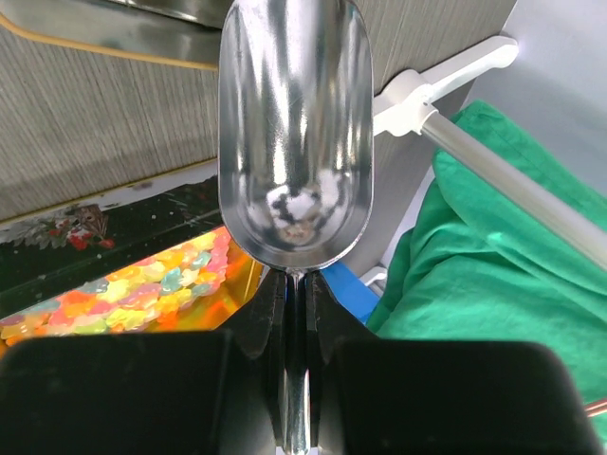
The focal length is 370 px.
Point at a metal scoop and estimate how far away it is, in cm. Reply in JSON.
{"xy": [296, 73], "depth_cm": 12.3}
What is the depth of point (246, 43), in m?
0.12
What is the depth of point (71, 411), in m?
0.03
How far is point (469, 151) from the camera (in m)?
0.32
